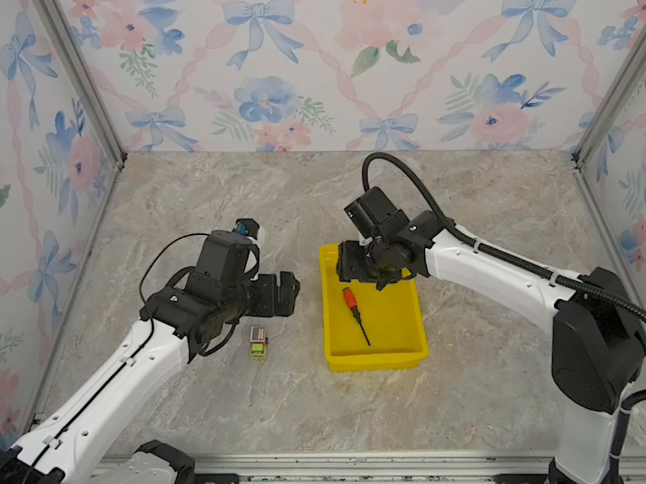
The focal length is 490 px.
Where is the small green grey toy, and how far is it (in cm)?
(259, 337), 88.9 cm
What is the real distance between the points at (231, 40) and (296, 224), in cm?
41.6
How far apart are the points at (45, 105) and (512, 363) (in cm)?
100.5
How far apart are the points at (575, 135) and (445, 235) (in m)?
0.791
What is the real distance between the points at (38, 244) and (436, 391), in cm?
78.9
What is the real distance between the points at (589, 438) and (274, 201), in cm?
76.2
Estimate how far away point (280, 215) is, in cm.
110.8
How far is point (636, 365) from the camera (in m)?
0.528
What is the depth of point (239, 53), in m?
1.043
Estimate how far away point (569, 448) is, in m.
0.625
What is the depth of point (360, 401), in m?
0.855
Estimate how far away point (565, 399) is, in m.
0.535
